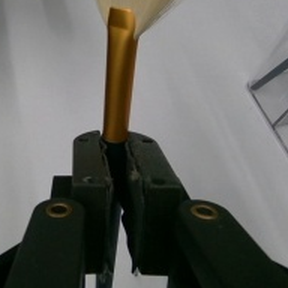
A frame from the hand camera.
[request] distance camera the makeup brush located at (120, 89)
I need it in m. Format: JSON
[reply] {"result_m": 0.088}
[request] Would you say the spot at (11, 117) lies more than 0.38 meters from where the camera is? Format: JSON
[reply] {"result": false}
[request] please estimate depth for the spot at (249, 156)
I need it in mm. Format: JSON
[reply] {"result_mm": 253}
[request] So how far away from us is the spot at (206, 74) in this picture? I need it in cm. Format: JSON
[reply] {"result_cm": 28.2}
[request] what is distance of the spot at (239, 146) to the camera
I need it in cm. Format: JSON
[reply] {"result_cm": 25.6}
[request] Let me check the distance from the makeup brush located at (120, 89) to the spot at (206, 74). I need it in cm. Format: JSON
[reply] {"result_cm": 20.6}
